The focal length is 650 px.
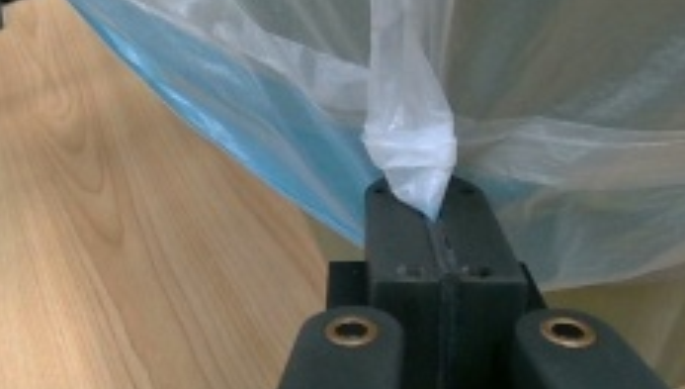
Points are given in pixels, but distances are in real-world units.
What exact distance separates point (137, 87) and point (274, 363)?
0.685 ft

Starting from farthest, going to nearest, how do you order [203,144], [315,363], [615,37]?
[203,144] → [615,37] → [315,363]

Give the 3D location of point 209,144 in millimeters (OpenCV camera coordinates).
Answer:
(-65, -25, 318)

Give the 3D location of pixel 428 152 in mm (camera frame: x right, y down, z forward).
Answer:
(13, -6, 97)

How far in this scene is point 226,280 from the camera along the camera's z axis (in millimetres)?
254

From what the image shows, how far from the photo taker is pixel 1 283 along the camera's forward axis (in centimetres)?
27.7

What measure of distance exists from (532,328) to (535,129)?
36 mm

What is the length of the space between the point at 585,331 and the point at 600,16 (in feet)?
0.180

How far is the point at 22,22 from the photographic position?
459mm

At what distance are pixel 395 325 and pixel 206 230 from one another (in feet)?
0.708

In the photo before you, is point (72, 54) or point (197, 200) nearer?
point (197, 200)

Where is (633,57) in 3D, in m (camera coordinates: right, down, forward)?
(0.040, -0.019, 0.087)

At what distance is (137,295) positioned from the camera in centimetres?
25.7

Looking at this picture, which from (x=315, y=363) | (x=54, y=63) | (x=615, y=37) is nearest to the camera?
(x=315, y=363)

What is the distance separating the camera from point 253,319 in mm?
239

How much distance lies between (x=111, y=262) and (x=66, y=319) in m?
0.029

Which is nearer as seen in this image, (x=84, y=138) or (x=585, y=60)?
(x=585, y=60)

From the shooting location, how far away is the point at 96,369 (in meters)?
0.236

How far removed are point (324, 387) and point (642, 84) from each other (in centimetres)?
6.2

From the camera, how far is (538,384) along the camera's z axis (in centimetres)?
6.3

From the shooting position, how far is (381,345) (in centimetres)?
6.7

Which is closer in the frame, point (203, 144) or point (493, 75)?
point (493, 75)

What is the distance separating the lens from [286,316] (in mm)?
237
